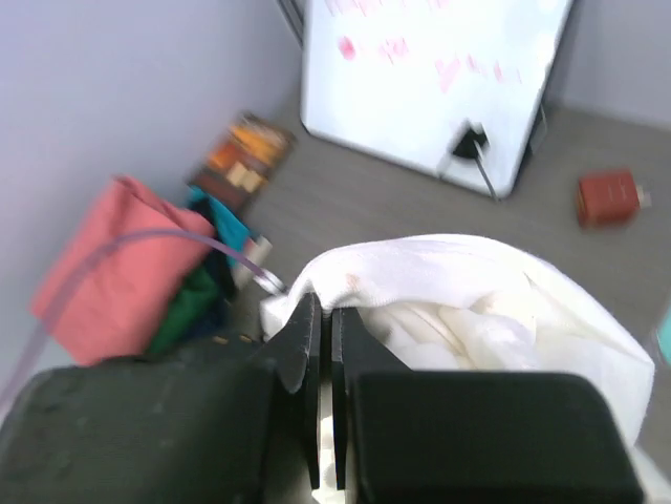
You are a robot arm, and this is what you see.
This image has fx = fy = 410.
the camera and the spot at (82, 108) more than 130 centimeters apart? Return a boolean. false
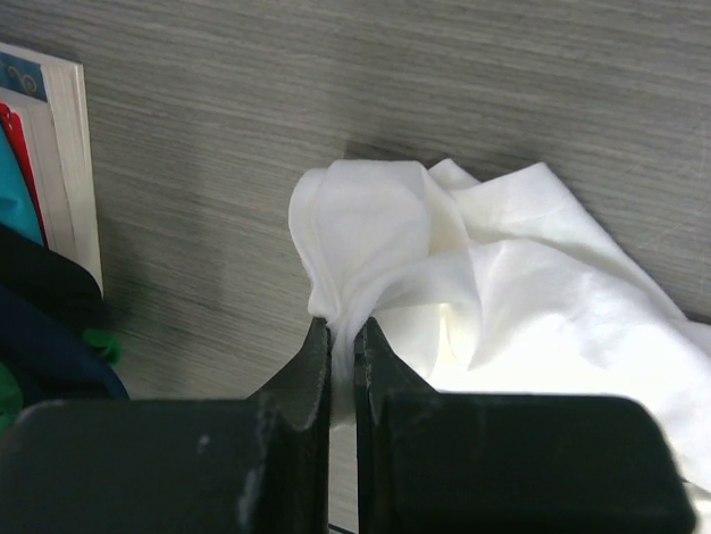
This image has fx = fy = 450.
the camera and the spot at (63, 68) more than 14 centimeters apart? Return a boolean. true
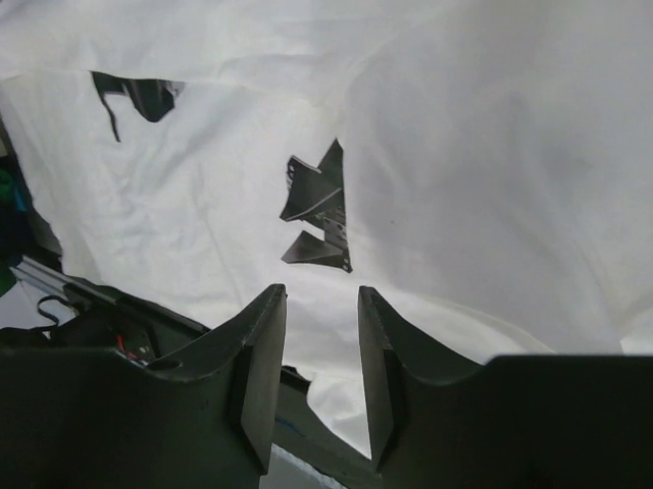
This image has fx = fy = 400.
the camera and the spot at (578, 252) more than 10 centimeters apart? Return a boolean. true
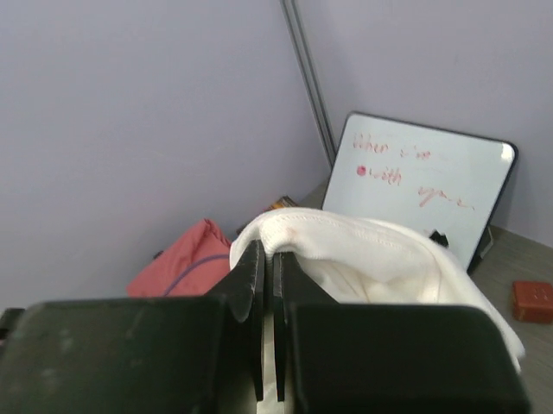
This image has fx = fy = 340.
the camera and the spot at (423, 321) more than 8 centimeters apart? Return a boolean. false
